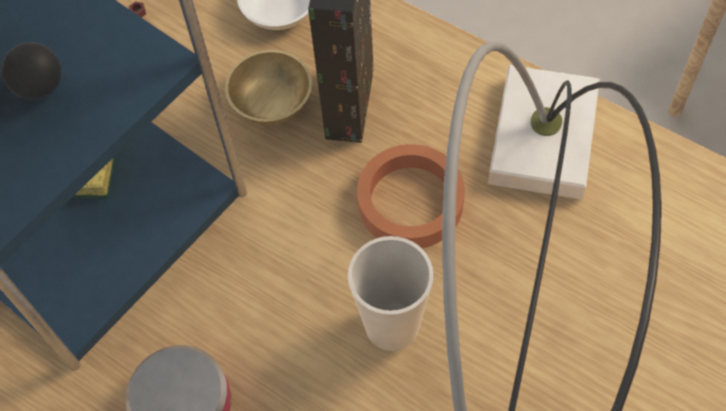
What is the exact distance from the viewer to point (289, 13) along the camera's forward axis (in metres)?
1.07

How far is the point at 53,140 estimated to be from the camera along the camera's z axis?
0.75m

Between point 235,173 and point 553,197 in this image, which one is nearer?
point 553,197

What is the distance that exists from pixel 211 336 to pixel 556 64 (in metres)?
1.44

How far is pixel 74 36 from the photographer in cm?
79.8

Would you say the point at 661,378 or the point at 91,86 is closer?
the point at 91,86

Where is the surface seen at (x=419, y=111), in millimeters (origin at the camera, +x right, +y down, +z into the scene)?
(56, -93, 1006)

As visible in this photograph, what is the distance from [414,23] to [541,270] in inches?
20.92

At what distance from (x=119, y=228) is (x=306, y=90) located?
0.743ft

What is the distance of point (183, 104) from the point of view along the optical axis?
1.02 metres

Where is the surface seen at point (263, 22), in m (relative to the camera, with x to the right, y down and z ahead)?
(-0.102, -0.187, 1.033)

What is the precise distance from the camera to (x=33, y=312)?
780 millimetres

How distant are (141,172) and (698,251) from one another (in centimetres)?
52.5

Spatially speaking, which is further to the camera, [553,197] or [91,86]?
[91,86]

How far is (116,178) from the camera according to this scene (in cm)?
96.5

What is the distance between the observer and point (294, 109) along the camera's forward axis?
1004 millimetres

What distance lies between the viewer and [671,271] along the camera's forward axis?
913mm
